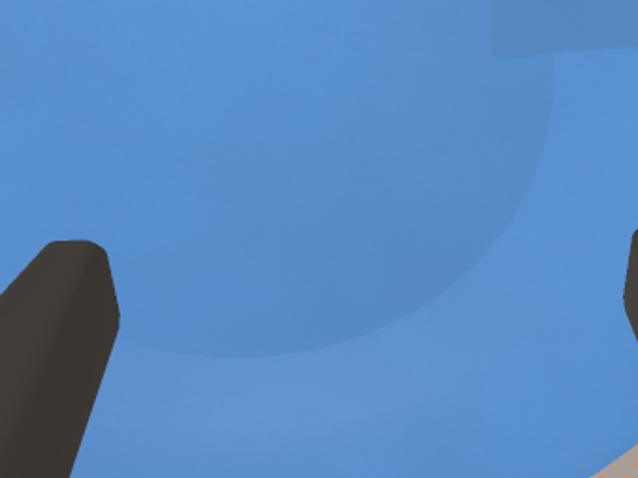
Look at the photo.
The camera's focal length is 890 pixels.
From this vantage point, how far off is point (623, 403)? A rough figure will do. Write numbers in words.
One hundred eighty millimetres

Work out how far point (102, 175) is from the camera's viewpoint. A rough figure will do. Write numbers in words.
One hundred sixty-nine millimetres

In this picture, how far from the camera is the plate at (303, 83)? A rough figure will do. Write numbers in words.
One hundred fifty-eight millimetres

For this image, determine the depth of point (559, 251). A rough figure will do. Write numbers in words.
One hundred seventy-four millimetres

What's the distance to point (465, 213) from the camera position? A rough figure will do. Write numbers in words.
One hundred seventy-four millimetres

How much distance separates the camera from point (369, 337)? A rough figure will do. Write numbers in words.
One hundred ninety-three millimetres

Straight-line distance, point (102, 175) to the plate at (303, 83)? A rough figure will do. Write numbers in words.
Forty-two millimetres

